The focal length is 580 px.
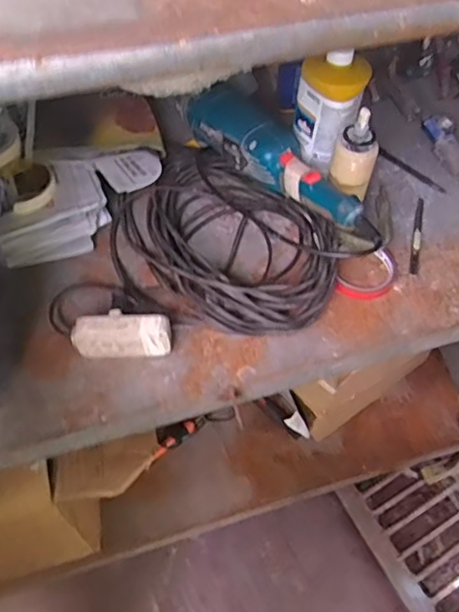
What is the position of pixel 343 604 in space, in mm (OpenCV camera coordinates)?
(247, 643, 1322)

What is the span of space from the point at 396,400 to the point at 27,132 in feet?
2.993

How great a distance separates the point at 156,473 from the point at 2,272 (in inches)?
26.55

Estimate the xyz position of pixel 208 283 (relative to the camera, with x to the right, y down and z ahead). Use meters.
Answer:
(-0.025, -0.028, 0.698)

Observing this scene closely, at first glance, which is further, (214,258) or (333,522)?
(333,522)

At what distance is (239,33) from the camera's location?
0.273m

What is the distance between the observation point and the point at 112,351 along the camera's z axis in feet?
2.211

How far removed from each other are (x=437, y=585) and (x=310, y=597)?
32.1 centimetres

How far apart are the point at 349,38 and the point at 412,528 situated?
1.415m

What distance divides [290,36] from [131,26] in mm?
80

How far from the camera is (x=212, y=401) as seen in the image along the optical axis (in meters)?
0.672

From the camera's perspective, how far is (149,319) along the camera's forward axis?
647 mm

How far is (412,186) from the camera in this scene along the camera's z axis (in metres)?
0.850

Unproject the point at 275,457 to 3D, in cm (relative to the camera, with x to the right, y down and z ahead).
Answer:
(9.2, 30.0, 119.3)

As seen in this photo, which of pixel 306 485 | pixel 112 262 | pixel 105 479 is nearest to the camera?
pixel 112 262

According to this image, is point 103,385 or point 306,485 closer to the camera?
point 103,385

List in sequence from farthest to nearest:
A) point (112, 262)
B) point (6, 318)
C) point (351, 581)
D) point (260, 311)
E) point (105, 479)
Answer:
point (351, 581)
point (105, 479)
point (112, 262)
point (260, 311)
point (6, 318)

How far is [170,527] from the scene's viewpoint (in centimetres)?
113.7

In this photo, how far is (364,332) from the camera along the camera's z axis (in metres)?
0.714

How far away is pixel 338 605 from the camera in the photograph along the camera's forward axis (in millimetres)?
1322

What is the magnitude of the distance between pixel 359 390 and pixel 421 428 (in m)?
0.200

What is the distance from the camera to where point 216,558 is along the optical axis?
1.352 metres

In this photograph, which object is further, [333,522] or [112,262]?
[333,522]
